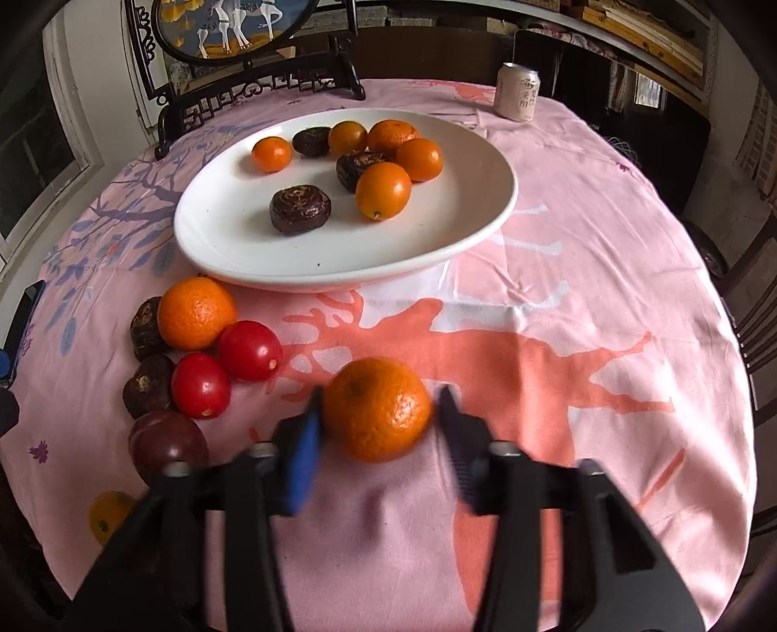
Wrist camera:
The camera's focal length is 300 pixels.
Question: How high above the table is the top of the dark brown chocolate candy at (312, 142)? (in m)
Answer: 0.03 metres

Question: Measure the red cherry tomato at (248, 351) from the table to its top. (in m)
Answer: 0.02 metres

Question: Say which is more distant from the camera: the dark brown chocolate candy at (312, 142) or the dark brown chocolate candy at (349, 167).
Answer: the dark brown chocolate candy at (312, 142)

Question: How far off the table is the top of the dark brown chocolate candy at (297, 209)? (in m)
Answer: 0.03 metres

